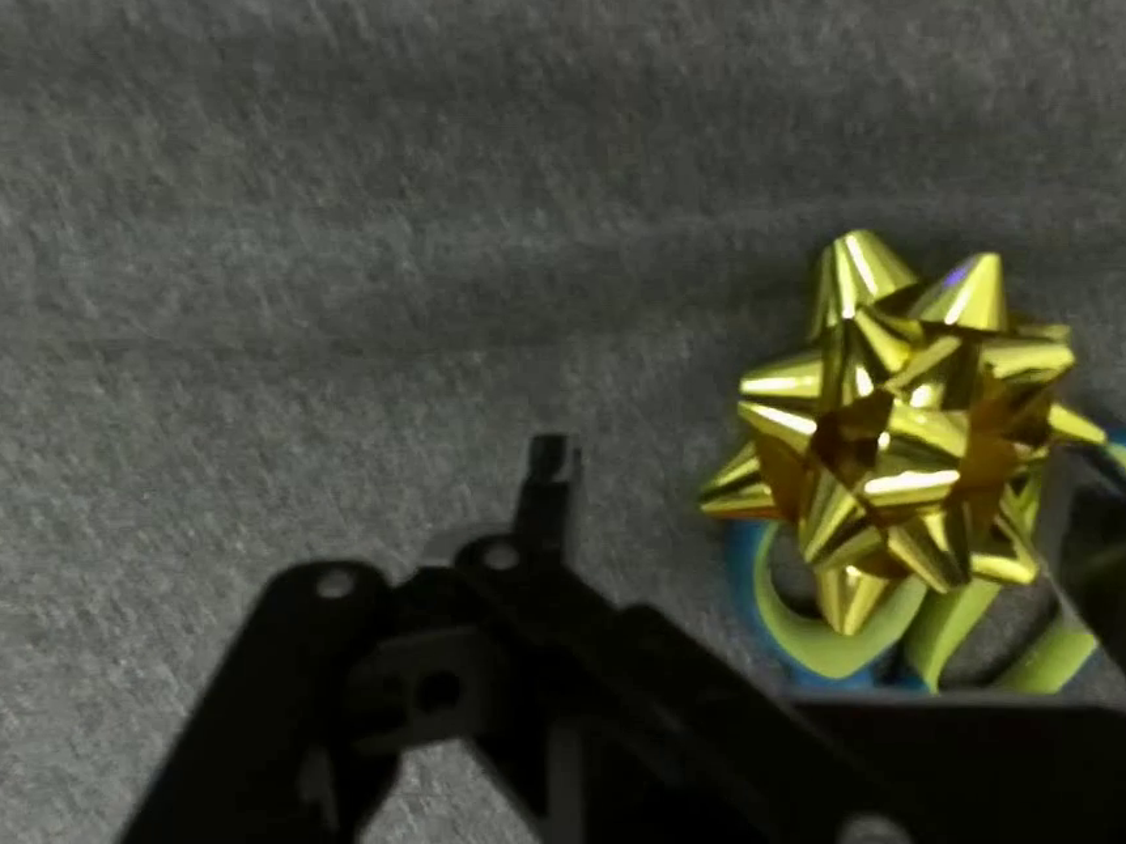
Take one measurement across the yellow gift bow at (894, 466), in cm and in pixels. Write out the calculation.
Physical span ~ 6.4 cm
Edges: (817, 588), (1004, 297)
Span in the image = sqrt((1004 - 817)**2 + (588 - 297)**2) = 346 px
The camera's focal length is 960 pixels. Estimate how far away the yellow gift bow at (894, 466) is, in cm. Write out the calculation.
Depth = focal length * physical span / span in the image = 960 * 6.4 / 346 = 17.8 cm
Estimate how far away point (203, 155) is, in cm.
16.3
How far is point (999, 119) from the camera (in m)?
0.176
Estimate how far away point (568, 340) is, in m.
0.182
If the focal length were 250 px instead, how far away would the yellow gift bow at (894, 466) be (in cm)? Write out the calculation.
Depth = focal length * physical span / span in the image = 250 * 6.4 / 346 = 4.6 cm
